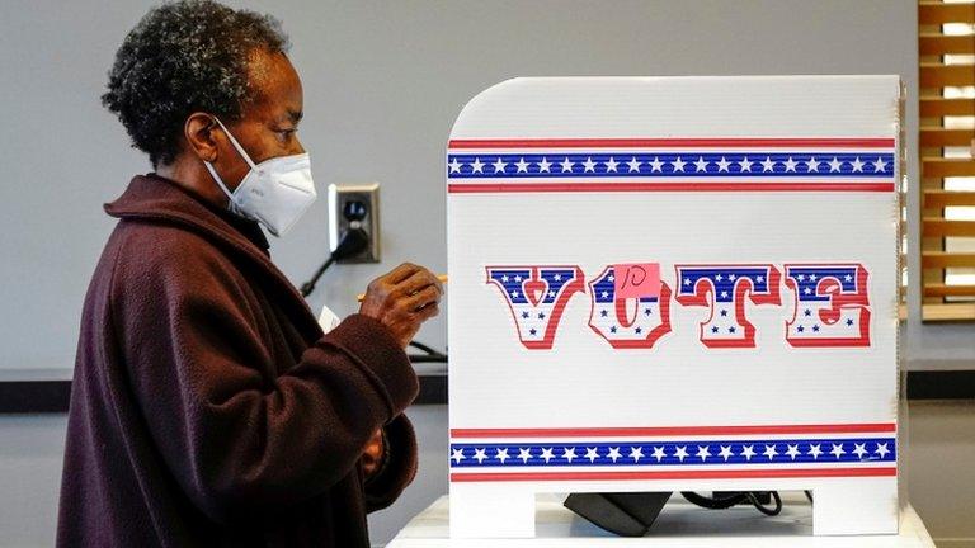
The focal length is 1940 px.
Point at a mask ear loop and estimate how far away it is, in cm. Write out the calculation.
Pixel: (239, 151)
Edges: (222, 122), (231, 208)
Size in pixels = √((231 − 222)² + (208 − 122)²) = 86 px
Real size ≈ 10.1 cm
Distance from the camera = focal length × real size ÷ size in pixels = 1940 × 10.1 ÷ 86 = 227.8 cm
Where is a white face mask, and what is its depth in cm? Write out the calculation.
Pixel: (271, 189)
Edges: (205, 161), (309, 206)
Size in pixels = √((309 − 205)² + (206 − 161)²) = 113 px
Real size ≈ 13.4 cm
Distance from the camera = focal length × real size ÷ size in pixels = 1940 × 13.4 ÷ 113 = 230.1 cm
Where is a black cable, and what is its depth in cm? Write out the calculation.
Pixel: (735, 501)
Edges: (681, 494), (781, 504)
Size in pixels = √((781 − 681)² + (504 − 494)²) = 100 px
Real size ≈ 11.5 cm
Distance from the camera = focal length × real size ÷ size in pixels = 1940 × 11.5 ÷ 100 = 223.1 cm
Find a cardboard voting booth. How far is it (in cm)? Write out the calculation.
Pixel: (674, 293)
Edges: (450, 346), (895, 240)
Size in pixels = √((895 − 450)² + (346 − 240)²) = 457 px
Real size ≈ 48.1 cm
Distance from the camera = focal length × real size ÷ size in pixels = 1940 × 48.1 ÷ 457 = 204.2 cm
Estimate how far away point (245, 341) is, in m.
2.10
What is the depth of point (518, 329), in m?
2.04
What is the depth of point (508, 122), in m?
2.03
